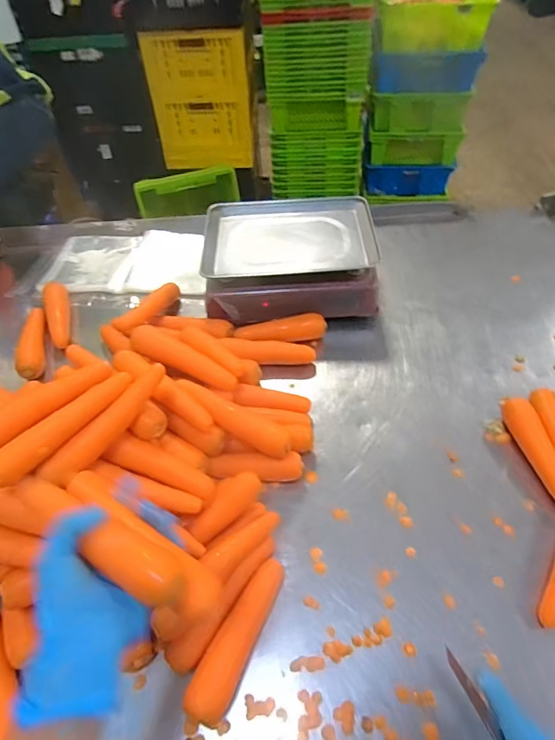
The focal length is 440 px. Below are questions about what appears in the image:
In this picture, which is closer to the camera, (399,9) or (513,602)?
(513,602)

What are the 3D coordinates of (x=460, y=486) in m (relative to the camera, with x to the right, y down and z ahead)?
(0.261, 0.166, 0.630)

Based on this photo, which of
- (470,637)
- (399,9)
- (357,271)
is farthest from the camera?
(399,9)

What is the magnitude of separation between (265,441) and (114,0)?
1722 mm

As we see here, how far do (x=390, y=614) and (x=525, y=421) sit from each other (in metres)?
0.343

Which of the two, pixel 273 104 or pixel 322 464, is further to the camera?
pixel 273 104

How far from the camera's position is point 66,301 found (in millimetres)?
898

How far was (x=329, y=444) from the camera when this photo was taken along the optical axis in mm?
685

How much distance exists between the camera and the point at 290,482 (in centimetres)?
64.4

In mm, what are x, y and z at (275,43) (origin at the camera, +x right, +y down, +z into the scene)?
(-9, -1223, 1653)

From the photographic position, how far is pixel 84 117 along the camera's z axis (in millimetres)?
1785

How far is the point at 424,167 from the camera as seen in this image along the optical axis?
195.1cm

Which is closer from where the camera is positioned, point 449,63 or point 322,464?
point 322,464

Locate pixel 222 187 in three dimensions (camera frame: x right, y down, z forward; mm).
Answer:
(-221, -730, 1769)

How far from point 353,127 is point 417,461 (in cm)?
162.0

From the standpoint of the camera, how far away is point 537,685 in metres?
0.477

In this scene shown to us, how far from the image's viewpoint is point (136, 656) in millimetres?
492

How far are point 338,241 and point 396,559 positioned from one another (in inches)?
22.13

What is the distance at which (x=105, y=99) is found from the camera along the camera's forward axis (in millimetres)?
1752

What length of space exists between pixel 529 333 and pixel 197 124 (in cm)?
160.9

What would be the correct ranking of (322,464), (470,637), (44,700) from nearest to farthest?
(44,700)
(470,637)
(322,464)

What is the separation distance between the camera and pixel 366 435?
694 mm

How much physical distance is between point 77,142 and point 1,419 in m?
1.738
